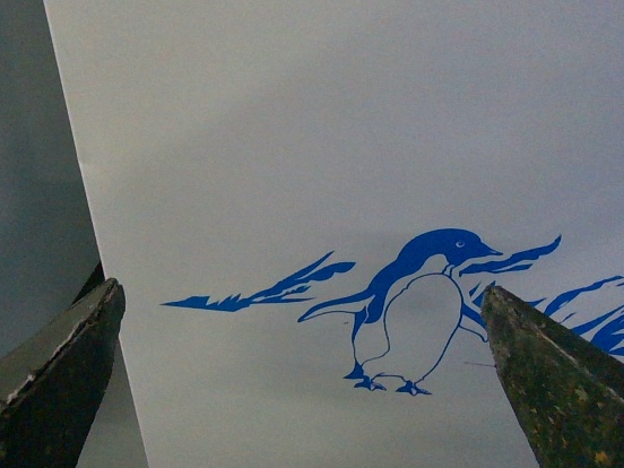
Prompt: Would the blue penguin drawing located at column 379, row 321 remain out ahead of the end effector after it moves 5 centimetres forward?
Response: Yes

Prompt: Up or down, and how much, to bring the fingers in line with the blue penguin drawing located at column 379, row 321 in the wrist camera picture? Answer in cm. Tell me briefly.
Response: 11.3 centimetres down relative to the gripper axis.

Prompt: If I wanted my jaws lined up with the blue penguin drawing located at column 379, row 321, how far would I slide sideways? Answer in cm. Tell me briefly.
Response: 5.7 centimetres to the right, more or less.

